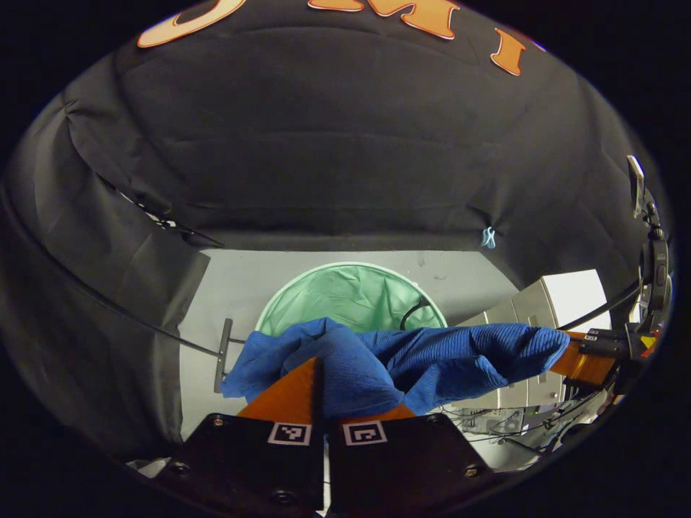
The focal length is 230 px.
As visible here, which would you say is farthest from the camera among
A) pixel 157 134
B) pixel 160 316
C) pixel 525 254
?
pixel 525 254

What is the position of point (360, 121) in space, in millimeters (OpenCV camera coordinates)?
(46, -412, 510)

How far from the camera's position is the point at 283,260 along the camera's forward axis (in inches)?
36.36

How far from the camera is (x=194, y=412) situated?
48.1cm

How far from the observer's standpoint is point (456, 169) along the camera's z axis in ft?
2.289

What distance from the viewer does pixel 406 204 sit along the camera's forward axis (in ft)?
2.718

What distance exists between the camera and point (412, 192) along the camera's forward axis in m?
0.777

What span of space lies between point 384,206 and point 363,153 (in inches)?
10.37

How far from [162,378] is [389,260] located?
43.17 inches

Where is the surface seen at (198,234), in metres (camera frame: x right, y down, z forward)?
(-0.572, -0.111, 0.763)

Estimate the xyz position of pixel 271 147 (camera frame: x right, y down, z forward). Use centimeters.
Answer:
(-19.6, -34.8, 53.5)

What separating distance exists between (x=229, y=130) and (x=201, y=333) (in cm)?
78.1

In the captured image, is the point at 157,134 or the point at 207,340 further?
the point at 207,340

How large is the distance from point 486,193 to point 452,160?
28.7 centimetres

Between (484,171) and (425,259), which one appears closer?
(484,171)

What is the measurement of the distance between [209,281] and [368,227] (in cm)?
69.5

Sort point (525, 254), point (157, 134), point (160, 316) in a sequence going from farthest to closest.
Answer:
point (525, 254)
point (160, 316)
point (157, 134)

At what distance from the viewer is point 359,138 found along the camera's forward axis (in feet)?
1.837

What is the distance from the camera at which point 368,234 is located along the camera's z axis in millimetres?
955

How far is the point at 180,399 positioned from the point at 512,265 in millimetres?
1658

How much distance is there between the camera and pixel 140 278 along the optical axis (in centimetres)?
55.7

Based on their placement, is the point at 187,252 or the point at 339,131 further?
the point at 187,252

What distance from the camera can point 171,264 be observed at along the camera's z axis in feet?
2.246
